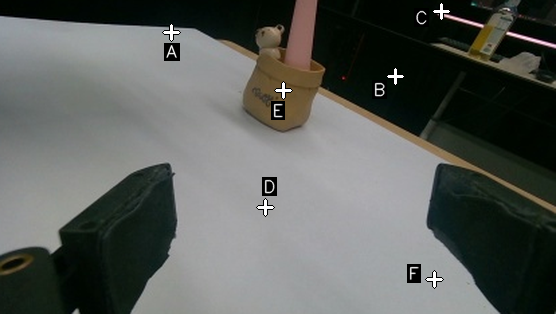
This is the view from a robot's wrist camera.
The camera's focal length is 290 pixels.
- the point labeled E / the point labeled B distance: 61.2 inches.
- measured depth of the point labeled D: 9.1 inches.
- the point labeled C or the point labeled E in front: The point labeled E.
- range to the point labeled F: 8.4 inches.
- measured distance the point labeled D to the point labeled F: 5.3 inches.
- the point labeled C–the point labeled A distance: 53.3 inches.
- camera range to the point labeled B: 65.6 inches.
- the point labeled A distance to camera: 22.6 inches.
